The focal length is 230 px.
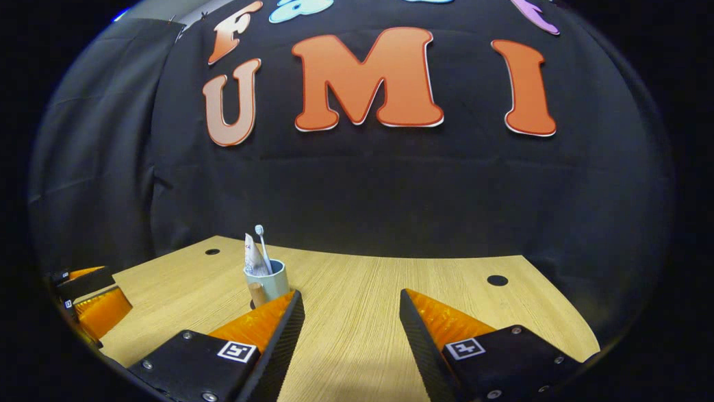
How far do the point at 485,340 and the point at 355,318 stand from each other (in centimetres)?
34.5

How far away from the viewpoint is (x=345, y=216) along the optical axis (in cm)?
58.7

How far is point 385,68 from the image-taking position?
1.426 feet

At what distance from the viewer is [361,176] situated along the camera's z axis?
0.542 metres

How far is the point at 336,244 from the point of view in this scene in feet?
2.049

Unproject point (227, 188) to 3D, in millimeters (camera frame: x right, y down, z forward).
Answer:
(-435, -47, 649)

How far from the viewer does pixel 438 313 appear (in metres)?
0.104

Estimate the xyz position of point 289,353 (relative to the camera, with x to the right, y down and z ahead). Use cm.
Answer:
(-3.5, 9.5, 8.9)

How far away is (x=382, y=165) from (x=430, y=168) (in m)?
0.117

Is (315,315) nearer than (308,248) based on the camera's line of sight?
Yes

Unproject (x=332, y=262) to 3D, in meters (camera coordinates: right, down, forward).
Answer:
(-0.066, 0.191, 0.577)

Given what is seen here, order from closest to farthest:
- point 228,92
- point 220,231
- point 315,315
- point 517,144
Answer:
point 315,315
point 517,144
point 228,92
point 220,231

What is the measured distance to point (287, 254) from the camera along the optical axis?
0.615 metres

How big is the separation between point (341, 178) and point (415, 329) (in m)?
0.484

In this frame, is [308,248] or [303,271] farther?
[308,248]

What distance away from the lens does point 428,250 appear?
0.568 meters

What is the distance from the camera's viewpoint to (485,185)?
18.67 inches

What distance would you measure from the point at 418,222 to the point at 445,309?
44.9 cm

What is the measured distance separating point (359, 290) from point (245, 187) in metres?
0.491

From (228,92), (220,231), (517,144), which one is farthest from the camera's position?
(220,231)

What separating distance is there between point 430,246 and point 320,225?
0.314 metres

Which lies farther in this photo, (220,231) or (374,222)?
(220,231)

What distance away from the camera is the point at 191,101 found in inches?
19.32
